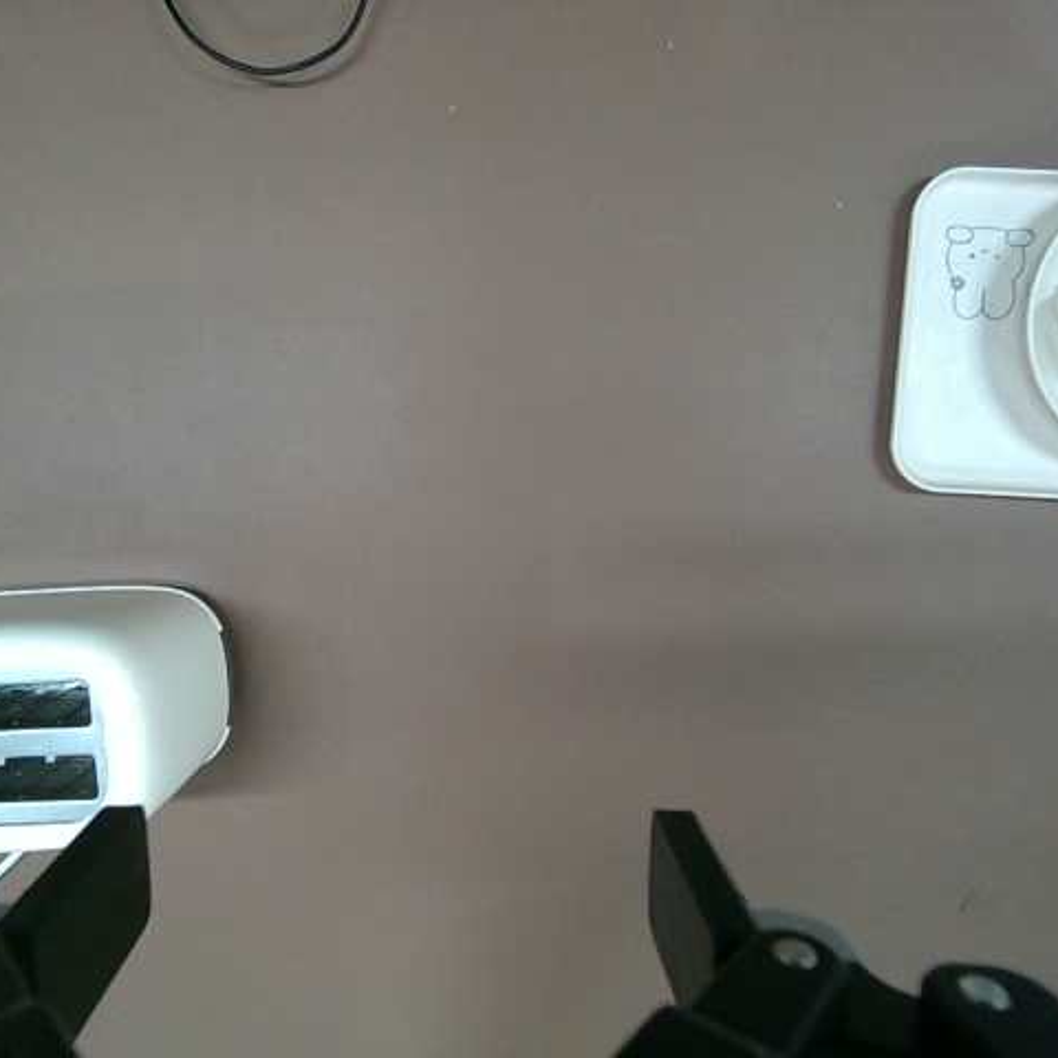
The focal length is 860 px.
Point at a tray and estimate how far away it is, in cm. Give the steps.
Pixel: (959, 408)
Endpoints: (1019, 494), (1029, 171)
Size in pixels = sqrt((1029 - 1019)**2 + (494 - 171)**2) = 323 px
Real size ~ 22.6 cm
Distance = focal length * real size / size in pixels = 860 * 22.6 / 323 = 60.2 cm
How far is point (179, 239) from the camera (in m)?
0.607
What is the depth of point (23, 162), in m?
0.606
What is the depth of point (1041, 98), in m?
0.591
